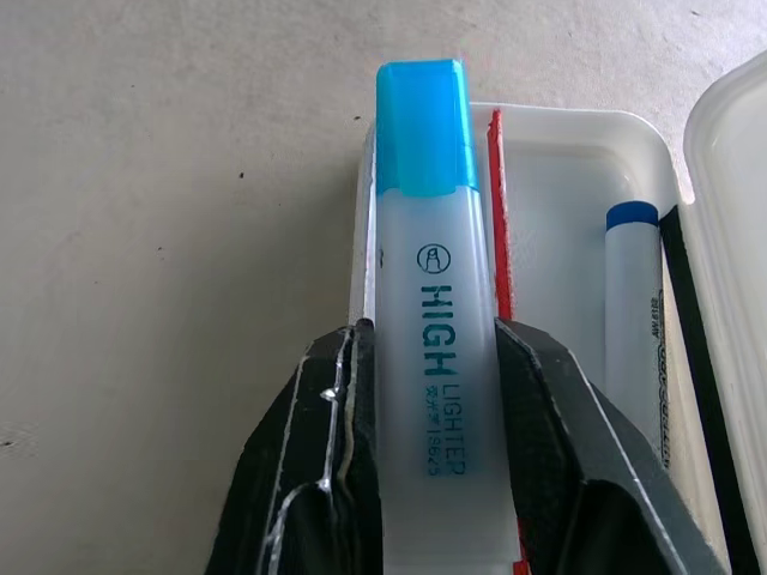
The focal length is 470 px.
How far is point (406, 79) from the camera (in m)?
0.113
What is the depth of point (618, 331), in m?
0.119
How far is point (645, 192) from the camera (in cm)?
14.0
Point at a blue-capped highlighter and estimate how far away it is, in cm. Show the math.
Location: (427, 361)
Edges: (376, 321), (495, 316)
Size in the image = √((495 - 376)² + (321 - 316)²) = 119 px
True size ≈ 2.3 cm
Depth = focal length × true size / size in the image = 470 × 2.3 / 119 = 9.1 cm
